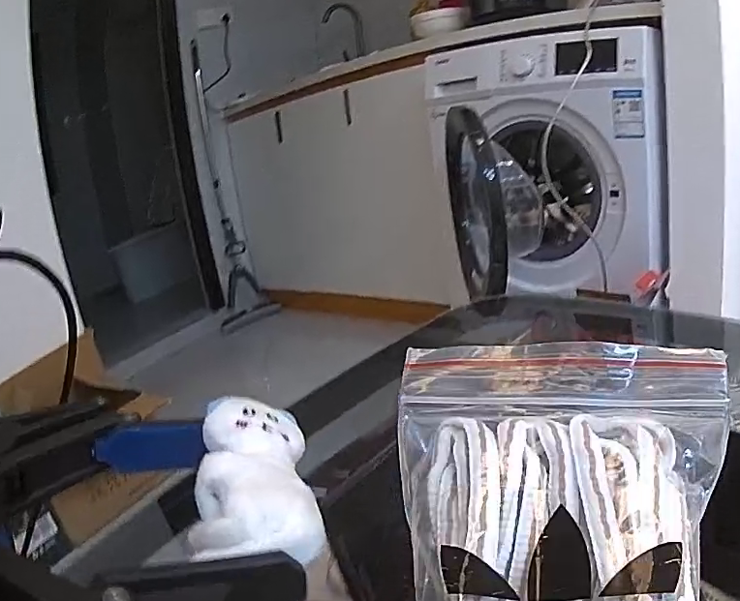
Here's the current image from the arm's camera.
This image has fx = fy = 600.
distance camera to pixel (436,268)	187 centimeters
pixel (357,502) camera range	25 centimeters
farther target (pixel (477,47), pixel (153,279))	Pixel (153,279)
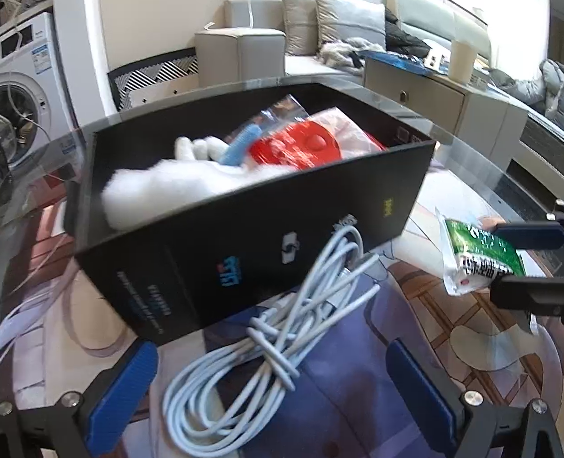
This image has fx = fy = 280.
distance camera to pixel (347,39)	115 centimeters
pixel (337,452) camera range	9 centimeters
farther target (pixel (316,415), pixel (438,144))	Pixel (438,144)
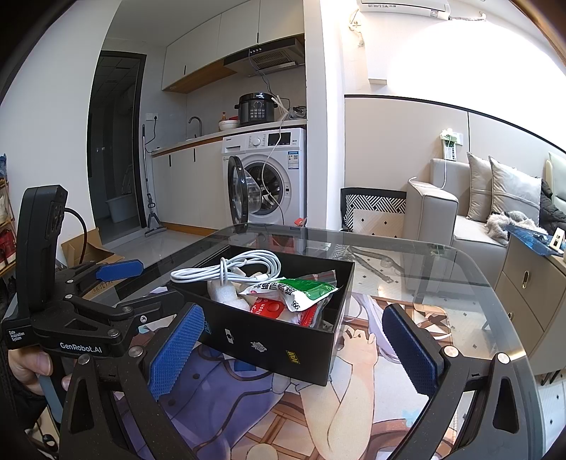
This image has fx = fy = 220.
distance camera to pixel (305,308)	18 centimeters
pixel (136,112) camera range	152 centimeters
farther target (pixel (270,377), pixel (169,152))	Pixel (169,152)
